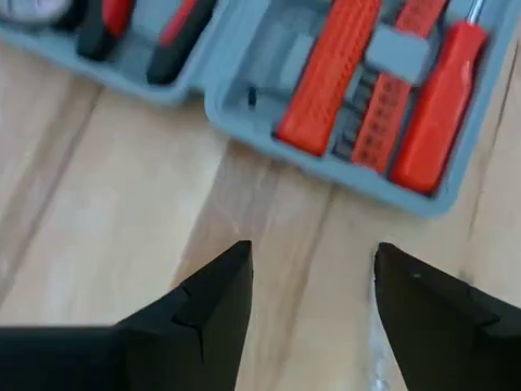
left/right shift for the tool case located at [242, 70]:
Left by 3.0 centimeters.
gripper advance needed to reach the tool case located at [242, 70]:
7.4 centimeters.
